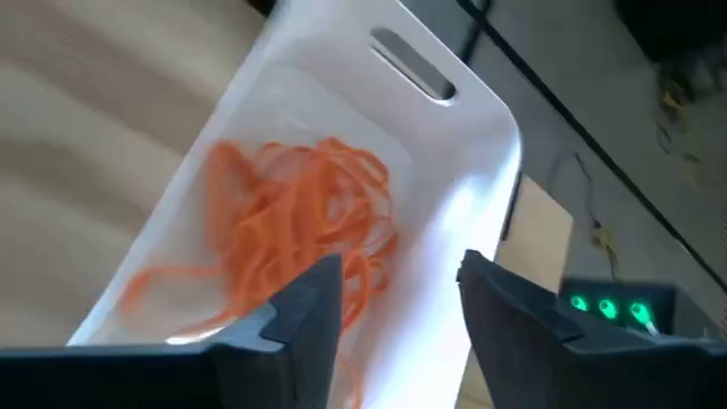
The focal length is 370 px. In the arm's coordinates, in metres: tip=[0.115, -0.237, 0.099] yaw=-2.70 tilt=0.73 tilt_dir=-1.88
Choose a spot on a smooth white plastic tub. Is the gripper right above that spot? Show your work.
Smooth white plastic tub: pixel (316, 89)
Spot straight below the gripper: (286, 263)
Offset right in the image ≈ 0.014 m
Offset up in the image ≈ 0.104 m
Image right, in the arm's axes = (cos(yaw), sin(yaw)) = (cos(-2.70), sin(-2.70)) = (-0.904, -0.427)
Image up, in the arm's axes = (-sin(yaw), cos(yaw)) = (0.427, -0.904)
Move = offset right × image right + offset up × image up = 0.014 × (-0.904, -0.427) + 0.104 × (0.427, -0.904) = (0.032, -0.100) m
Goal = tip + move = (0.115, -0.237) + (0.032, -0.100) = (0.147, -0.337) m
Length of the move = √(0.032² + (-0.100)²) = 0.105 m
Lined up (within 0.02 m)? 0.105 ≥ 0.02, so no
